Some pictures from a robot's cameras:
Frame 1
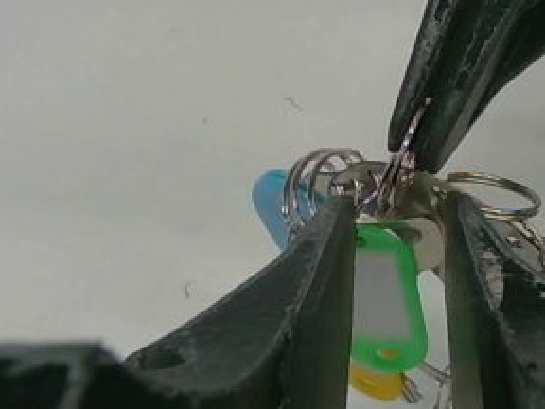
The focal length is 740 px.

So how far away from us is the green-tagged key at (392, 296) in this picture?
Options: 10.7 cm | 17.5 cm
17.5 cm
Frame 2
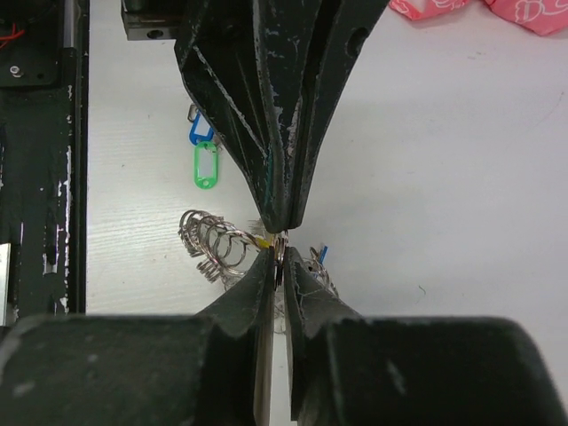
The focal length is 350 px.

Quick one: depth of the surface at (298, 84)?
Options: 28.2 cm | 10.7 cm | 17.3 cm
10.7 cm
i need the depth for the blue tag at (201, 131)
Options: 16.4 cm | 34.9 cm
34.9 cm
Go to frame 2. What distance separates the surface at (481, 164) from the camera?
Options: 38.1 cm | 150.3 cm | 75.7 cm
38.1 cm
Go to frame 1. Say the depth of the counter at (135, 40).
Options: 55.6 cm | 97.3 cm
55.6 cm
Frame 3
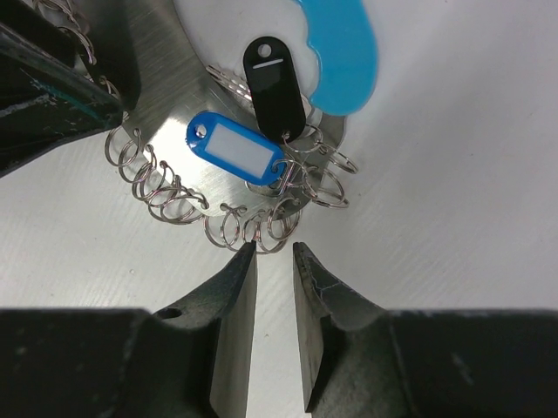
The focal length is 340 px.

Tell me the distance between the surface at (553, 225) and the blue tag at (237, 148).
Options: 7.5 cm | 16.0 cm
16.0 cm
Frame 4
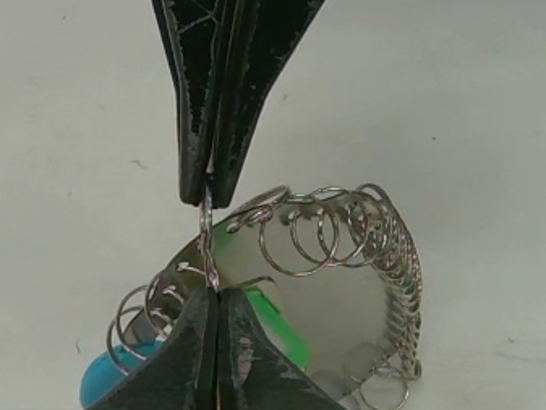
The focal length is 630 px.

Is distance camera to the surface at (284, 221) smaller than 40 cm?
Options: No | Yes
Yes
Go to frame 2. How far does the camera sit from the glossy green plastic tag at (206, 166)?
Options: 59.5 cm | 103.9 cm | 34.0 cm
34.0 cm
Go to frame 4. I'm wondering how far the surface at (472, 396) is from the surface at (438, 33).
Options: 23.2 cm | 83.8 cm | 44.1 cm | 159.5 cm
23.2 cm
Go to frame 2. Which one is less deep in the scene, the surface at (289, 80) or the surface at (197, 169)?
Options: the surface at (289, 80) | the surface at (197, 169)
the surface at (289, 80)
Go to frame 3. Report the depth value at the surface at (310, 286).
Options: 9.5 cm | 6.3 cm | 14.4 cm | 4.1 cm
9.5 cm
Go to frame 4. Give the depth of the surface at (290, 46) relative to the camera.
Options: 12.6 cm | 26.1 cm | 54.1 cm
12.6 cm
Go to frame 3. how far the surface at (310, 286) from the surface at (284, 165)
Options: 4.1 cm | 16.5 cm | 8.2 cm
8.2 cm
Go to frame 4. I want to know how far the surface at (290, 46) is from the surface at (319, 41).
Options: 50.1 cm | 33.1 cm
33.1 cm
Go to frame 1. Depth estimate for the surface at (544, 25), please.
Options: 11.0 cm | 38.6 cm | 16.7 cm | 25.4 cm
16.7 cm
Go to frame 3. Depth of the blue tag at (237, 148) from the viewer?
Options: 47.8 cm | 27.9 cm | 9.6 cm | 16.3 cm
16.3 cm
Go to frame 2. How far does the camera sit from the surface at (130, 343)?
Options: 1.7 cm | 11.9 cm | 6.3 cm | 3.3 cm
3.3 cm
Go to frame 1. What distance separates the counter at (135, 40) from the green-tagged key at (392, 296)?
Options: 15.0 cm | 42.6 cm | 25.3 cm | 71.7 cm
42.6 cm
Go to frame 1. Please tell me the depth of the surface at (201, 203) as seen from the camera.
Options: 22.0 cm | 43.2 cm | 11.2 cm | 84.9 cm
43.2 cm
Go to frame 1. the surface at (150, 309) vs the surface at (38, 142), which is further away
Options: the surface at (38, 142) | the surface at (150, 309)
the surface at (38, 142)
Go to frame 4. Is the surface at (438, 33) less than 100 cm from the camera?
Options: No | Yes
Yes
